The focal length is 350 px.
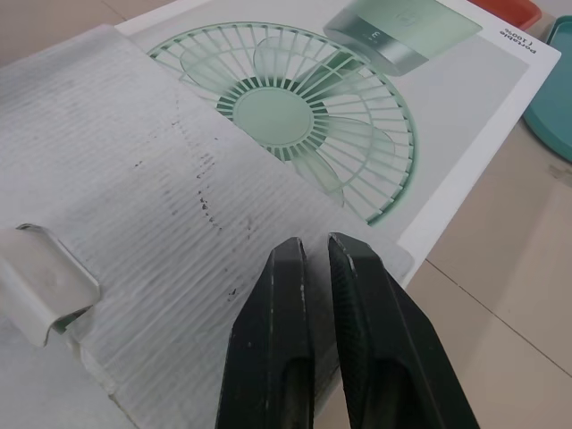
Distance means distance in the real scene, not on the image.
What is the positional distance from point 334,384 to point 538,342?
0.16m

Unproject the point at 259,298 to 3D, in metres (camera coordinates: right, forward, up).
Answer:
(-0.006, 0.075, -0.017)

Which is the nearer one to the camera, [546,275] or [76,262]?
[76,262]

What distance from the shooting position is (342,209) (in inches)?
4.52

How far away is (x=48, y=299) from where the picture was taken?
87mm

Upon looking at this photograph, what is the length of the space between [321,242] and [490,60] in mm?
135

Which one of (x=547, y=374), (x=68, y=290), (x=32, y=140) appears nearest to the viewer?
(x=68, y=290)

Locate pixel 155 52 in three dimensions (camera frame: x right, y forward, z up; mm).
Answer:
(-52, 140, 66)

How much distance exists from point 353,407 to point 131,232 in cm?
7.4

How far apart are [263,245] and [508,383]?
160 mm

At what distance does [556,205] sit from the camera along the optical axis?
245mm

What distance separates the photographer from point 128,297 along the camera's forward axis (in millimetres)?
92

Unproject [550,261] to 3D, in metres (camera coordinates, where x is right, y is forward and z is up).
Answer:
(0.168, 0.219, -0.028)

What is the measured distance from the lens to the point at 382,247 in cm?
11.0

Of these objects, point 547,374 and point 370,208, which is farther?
point 547,374

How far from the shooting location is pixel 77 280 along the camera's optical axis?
0.299 feet

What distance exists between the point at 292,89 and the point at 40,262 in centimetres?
10.6

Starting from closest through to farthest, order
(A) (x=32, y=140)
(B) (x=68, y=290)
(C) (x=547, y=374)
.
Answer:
(B) (x=68, y=290) → (A) (x=32, y=140) → (C) (x=547, y=374)

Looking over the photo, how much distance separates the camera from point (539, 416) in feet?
0.56

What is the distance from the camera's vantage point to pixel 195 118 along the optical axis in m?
0.12

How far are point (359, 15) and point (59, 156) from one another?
0.15m

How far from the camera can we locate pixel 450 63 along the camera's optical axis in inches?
6.41

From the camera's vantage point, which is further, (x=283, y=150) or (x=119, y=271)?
(x=283, y=150)
